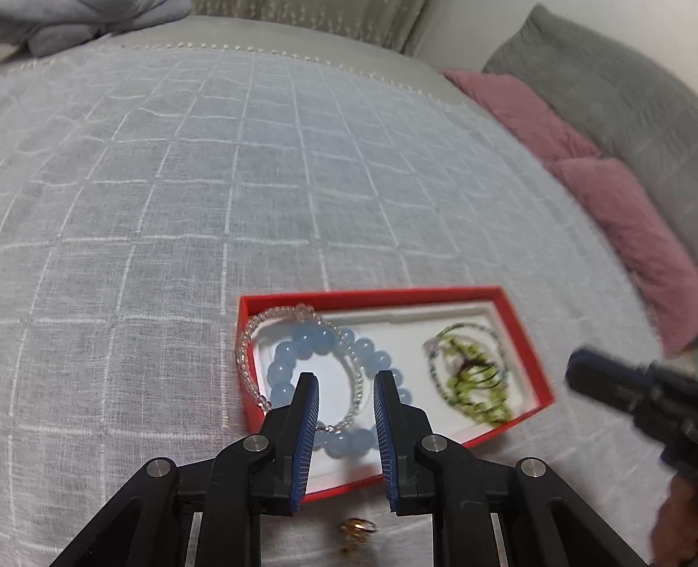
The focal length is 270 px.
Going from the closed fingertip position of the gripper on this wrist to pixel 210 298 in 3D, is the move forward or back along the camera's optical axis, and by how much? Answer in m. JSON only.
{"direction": "forward", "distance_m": 0.055}

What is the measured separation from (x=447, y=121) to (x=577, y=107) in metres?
0.79

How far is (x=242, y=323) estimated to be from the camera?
140mm

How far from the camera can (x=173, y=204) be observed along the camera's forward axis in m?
0.21

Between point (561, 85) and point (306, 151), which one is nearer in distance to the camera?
point (306, 151)

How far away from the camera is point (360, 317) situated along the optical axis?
0.572ft

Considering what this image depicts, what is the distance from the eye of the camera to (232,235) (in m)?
0.22

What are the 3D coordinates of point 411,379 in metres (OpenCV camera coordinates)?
(0.033, 0.047, 0.165)

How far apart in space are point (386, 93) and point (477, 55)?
1.30 m

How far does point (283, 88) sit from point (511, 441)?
54.1 cm

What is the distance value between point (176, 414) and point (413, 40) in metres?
2.46

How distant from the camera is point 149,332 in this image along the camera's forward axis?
15.8 cm

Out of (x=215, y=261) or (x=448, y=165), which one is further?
(x=448, y=165)

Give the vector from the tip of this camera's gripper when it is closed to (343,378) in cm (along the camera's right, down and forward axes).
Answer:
(-0.3, 0.7, 1.9)

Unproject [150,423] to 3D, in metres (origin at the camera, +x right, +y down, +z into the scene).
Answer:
(-0.104, 0.068, 0.131)

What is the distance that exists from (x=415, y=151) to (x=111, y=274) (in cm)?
41.8

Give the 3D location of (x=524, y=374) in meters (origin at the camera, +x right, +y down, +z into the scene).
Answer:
(0.122, 0.058, 0.192)

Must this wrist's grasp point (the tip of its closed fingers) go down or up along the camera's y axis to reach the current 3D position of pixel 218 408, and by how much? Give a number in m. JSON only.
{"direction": "down", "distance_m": 0.027}

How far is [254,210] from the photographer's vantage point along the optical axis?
242 millimetres

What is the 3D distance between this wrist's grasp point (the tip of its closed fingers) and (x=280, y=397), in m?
0.03

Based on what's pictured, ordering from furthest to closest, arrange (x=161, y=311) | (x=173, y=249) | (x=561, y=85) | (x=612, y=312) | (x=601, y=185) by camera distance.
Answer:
(x=561, y=85)
(x=601, y=185)
(x=612, y=312)
(x=173, y=249)
(x=161, y=311)

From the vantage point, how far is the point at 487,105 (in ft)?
3.07

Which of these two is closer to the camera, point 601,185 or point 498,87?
point 601,185

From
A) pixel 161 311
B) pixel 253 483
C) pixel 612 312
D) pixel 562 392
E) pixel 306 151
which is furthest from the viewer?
pixel 612 312

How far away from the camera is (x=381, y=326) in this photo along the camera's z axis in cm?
17.8

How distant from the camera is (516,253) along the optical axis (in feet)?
1.19

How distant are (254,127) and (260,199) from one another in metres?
0.13
